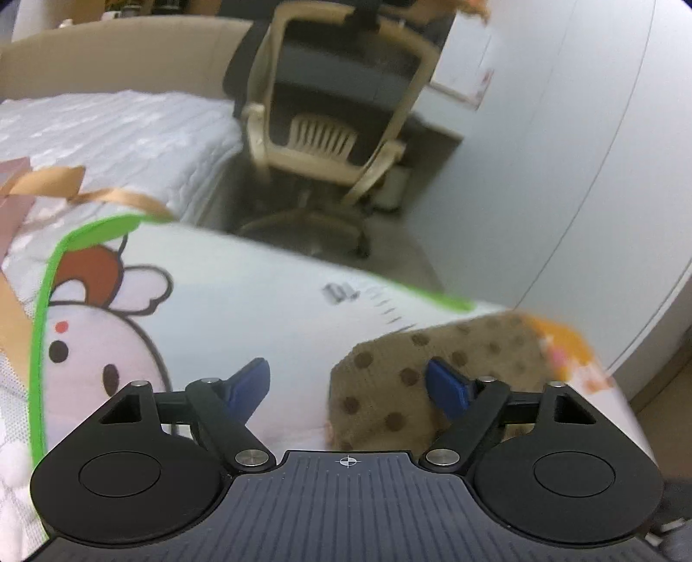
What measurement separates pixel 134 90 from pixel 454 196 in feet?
4.676

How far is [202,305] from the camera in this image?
203 millimetres

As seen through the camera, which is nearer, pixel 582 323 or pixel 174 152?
pixel 174 152

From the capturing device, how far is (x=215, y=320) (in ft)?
0.653

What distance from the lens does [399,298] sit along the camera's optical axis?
0.897 ft

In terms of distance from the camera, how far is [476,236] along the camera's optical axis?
1149 millimetres

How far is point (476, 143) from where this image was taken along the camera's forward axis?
1.175 meters

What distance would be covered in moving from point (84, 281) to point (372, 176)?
0.874m

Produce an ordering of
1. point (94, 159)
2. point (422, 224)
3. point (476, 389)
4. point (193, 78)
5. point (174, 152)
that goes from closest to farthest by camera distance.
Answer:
point (476, 389) → point (94, 159) → point (174, 152) → point (193, 78) → point (422, 224)

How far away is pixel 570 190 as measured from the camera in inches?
28.72

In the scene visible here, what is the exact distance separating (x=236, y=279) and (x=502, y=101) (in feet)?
4.172

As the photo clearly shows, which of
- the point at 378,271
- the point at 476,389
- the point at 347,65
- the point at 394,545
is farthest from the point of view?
the point at 378,271

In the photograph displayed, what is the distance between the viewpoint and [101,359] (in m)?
0.150

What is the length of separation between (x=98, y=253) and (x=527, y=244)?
1.044 meters

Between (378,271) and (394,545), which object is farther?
(378,271)

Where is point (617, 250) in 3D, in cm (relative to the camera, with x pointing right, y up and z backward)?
(66.7, 8.3, -57.2)

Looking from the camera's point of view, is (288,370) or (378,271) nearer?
(288,370)

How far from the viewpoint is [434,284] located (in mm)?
1395

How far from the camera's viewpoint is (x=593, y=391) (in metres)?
0.264

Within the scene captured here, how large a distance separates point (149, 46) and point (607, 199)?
5.230 ft

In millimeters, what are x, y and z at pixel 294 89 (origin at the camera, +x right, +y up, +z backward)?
(-150, 569, -803)

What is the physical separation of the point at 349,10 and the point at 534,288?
93.2 cm

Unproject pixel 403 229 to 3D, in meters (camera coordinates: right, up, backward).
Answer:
(0.322, 0.305, -1.751)
